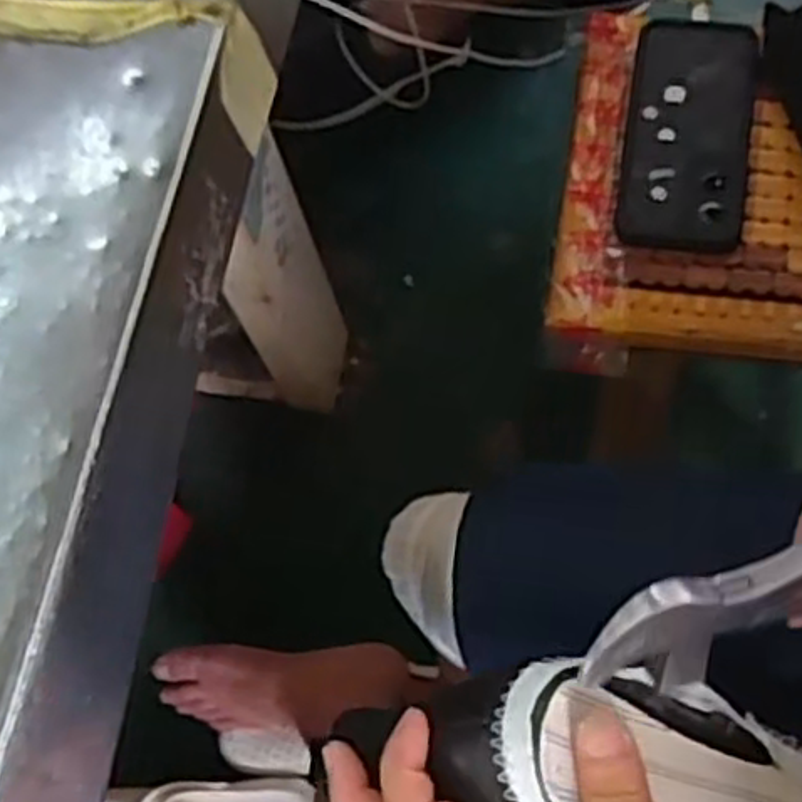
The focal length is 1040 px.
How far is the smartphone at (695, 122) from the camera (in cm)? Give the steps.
Opposite edges: (700, 20), (675, 251)
Actual span across the line of sight ≈ 15.3 cm
Apparent span = sqrt((700 - 675)^2 + (251 - 20)^2) = 232 px
Distance = focal length * actual span / apparent span = 1040 * 15.3 / 232 = 68.6 cm
